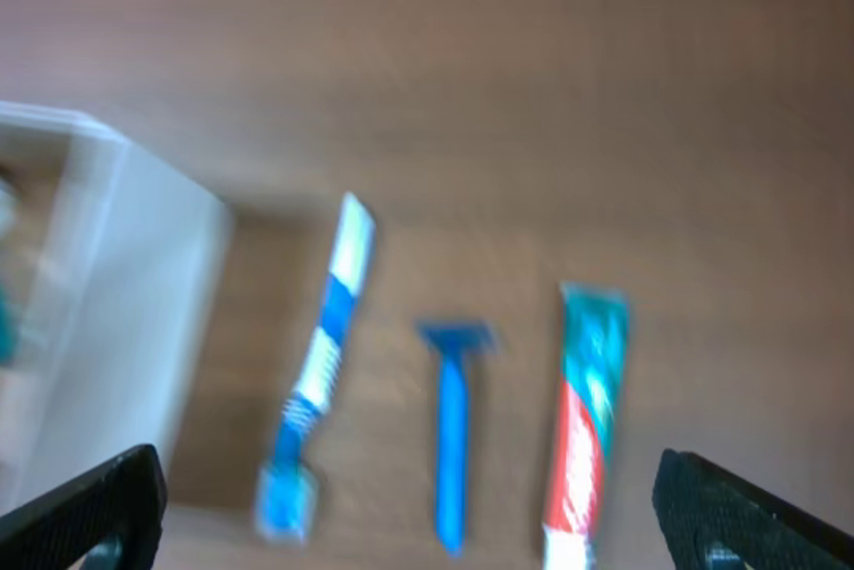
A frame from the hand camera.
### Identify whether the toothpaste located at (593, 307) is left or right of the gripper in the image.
Right.

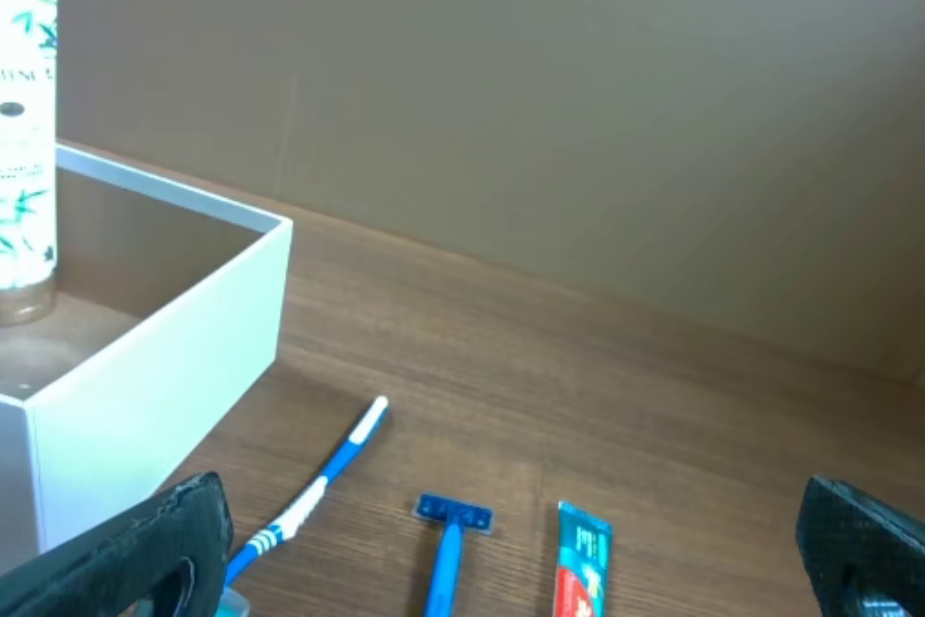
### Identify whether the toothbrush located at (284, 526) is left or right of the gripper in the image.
Left.

